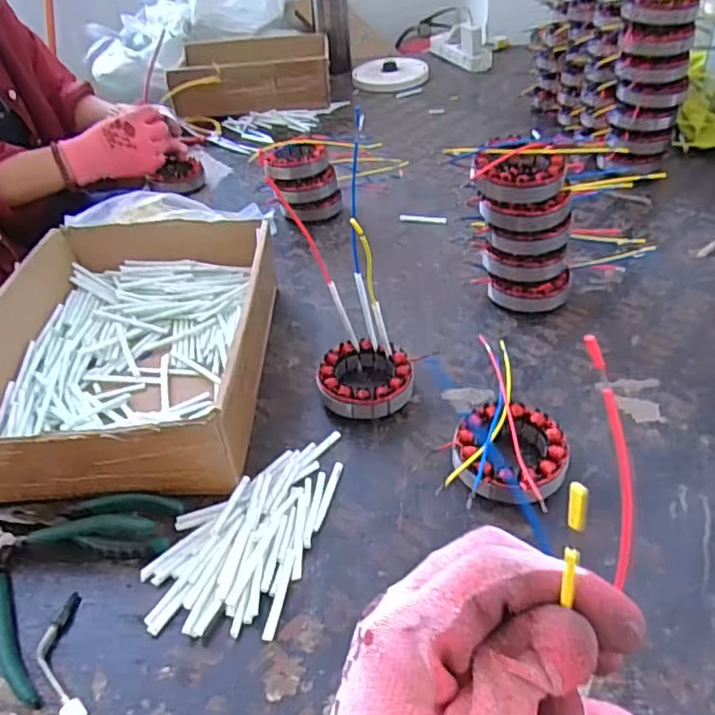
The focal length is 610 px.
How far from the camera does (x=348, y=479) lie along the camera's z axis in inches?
19.29

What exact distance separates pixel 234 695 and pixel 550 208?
0.482 meters

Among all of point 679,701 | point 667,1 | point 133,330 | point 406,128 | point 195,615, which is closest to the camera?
point 679,701

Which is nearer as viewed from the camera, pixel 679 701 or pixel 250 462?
pixel 679 701

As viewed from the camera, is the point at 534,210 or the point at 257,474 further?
the point at 534,210

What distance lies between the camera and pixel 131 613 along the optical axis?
0.415 metres

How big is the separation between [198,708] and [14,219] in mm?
712

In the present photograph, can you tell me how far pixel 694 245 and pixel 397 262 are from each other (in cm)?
35.4

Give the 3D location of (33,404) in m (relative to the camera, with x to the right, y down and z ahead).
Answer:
(-0.290, 0.042, 0.542)

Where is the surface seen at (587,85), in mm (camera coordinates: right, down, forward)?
(335, -396, 881)

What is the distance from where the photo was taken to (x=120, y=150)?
2.647 feet

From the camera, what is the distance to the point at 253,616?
0.406 m

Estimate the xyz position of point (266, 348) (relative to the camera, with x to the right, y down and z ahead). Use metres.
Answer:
(-0.093, -0.009, 0.619)

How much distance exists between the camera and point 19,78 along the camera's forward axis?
3.142 ft

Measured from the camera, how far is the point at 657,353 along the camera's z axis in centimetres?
57.9

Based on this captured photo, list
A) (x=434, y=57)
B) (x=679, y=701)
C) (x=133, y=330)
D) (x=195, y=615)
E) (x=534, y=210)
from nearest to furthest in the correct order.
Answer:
(x=679, y=701) < (x=195, y=615) < (x=534, y=210) < (x=133, y=330) < (x=434, y=57)

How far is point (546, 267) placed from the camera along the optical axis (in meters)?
0.625

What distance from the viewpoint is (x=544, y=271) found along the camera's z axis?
2.048ft

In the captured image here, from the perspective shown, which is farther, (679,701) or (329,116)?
(329,116)

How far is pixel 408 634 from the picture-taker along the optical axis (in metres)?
0.182

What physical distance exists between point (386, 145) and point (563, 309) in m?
0.508

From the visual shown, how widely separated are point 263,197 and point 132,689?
0.623 metres

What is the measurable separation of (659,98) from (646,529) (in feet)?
1.970
